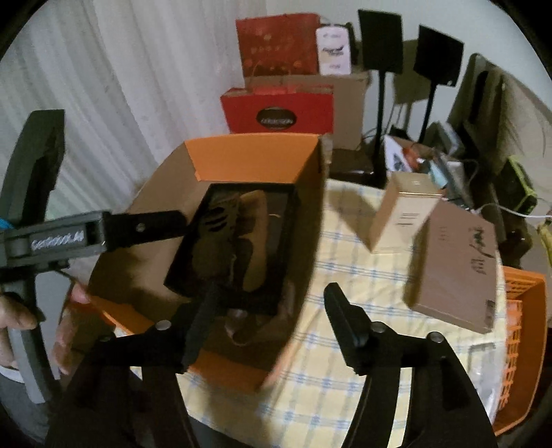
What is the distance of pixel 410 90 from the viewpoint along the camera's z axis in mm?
652

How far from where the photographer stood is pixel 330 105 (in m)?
0.472

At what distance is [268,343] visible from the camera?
0.212 meters

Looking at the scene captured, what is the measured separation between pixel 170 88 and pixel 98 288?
1.249 feet

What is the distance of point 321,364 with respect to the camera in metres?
0.191

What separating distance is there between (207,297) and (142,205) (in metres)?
0.249

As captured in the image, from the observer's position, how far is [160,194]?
12.07 inches

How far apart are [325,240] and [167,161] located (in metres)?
0.277

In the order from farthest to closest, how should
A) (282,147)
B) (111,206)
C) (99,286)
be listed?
(111,206), (282,147), (99,286)

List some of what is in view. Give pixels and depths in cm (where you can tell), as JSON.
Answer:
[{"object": "black tray", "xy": [290, 227], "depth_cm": 28.0}, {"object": "tan wooden comb", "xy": [256, 255], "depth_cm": 25.8}, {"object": "dark carved comb", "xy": [217, 214], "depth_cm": 30.5}, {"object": "checked tablecloth", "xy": [386, 292], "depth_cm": 22.5}, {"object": "open orange cardboard box", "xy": [311, 193], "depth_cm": 32.8}, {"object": "orange basket", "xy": [521, 327]}]

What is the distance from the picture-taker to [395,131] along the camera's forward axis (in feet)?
2.473

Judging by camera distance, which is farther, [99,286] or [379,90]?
[379,90]

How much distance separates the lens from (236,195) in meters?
0.322

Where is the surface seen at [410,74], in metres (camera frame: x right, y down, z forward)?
(0.613, -0.678, 0.588)

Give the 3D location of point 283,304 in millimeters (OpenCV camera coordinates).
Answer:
(15, 84, 228)

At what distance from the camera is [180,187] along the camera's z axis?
348 millimetres

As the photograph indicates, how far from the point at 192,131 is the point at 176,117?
0.224 feet
